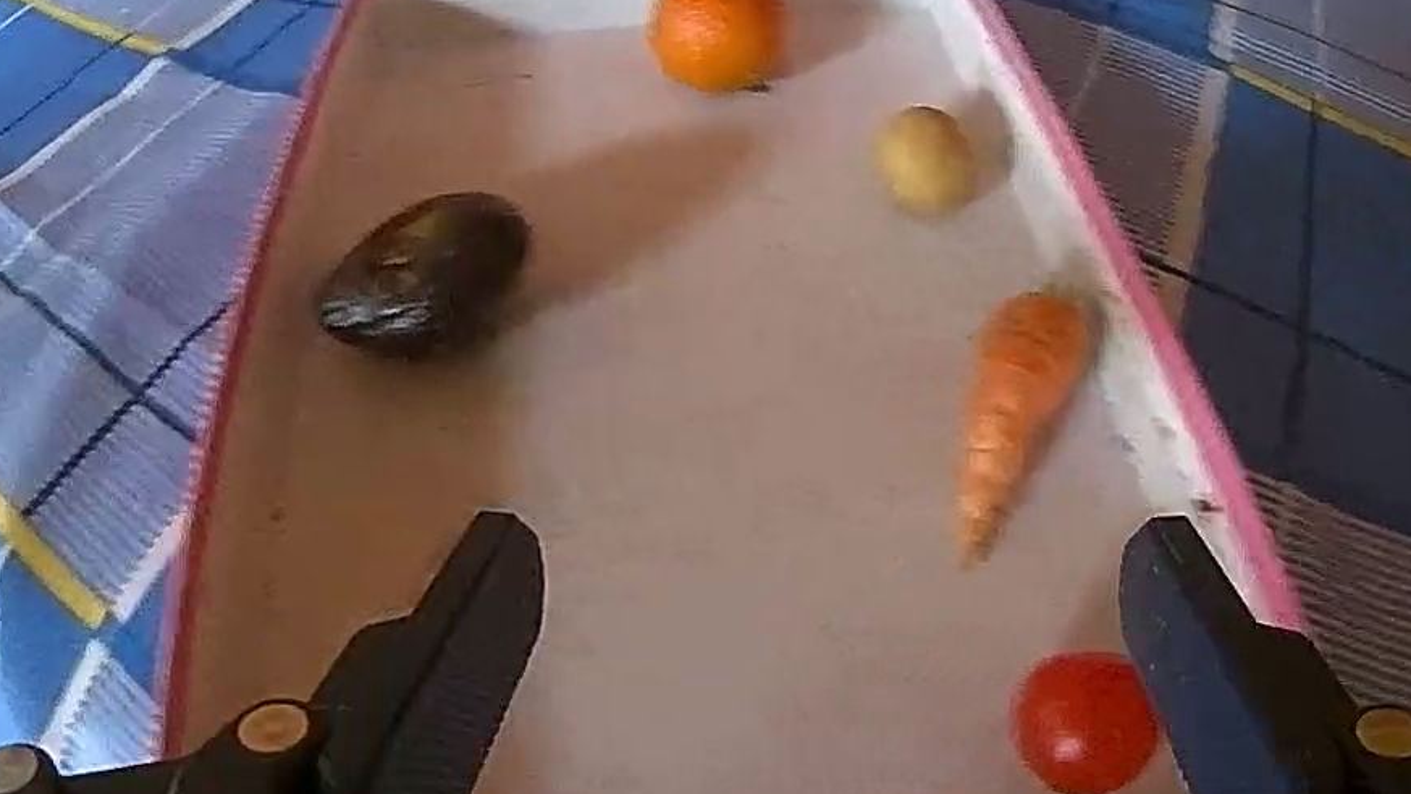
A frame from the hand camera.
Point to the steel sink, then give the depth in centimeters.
can't see any steel sink
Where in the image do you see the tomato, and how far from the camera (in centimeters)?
(1082, 723), 14.1 cm
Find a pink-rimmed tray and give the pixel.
(254, 251)
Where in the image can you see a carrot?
(1017, 397)
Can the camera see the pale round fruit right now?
yes
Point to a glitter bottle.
glitter bottle not visible
